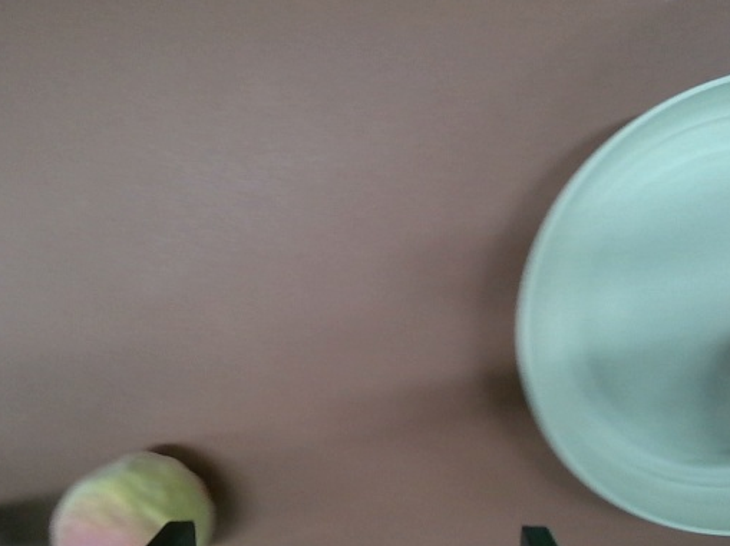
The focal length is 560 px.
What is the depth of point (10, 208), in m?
0.309
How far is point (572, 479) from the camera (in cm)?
31.5
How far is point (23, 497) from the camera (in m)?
0.355
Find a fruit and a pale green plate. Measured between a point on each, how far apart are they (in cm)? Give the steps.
Fruit: pixel (116, 508), depth ≈ 28.1 cm
Pale green plate: pixel (700, 238), depth ≈ 27.4 cm
Gap across the image ≈ 32.4 cm
Depth gap = 28.1 − 27.4 = 0.7 cm
Total distance = √(gap across the image² + depth gap²) = √(32.4² + 0.7²) = 32.4 cm
